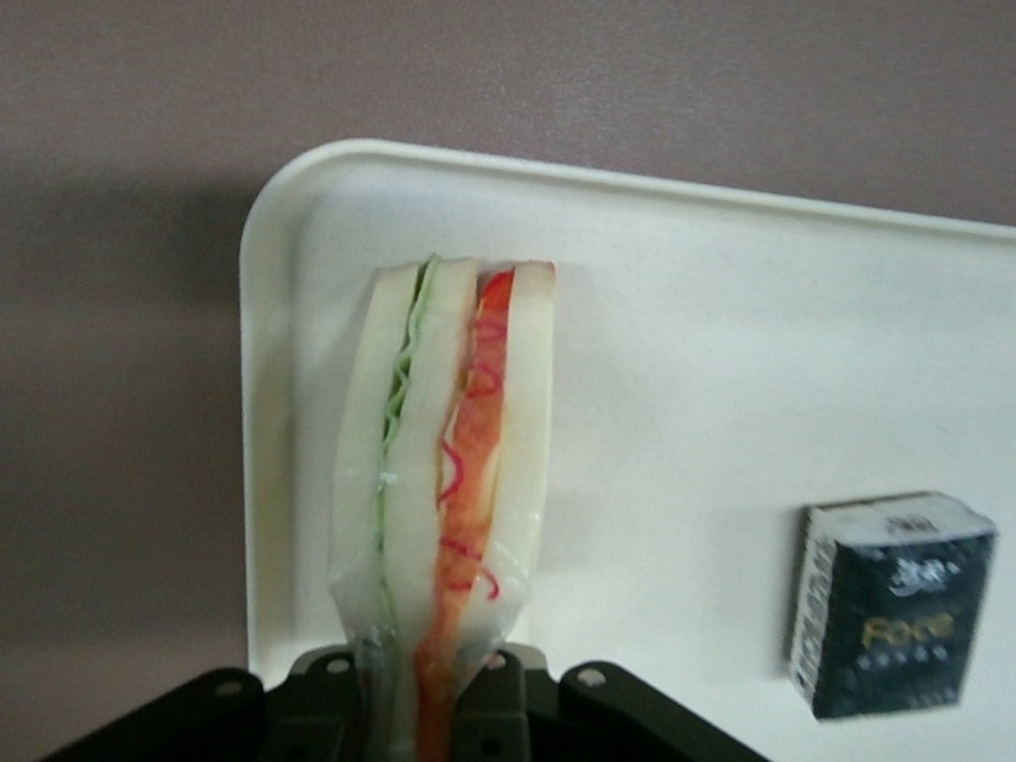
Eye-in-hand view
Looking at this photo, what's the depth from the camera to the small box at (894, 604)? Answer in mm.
Looks like 185 millimetres.

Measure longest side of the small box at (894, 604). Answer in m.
That's around 0.072 metres.

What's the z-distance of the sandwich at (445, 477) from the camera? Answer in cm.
Somewhere near 12.3 centimetres.

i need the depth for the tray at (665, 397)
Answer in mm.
Roughly 199 millimetres from the viewpoint.

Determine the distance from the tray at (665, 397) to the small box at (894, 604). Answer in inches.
It's about 3.6 inches.

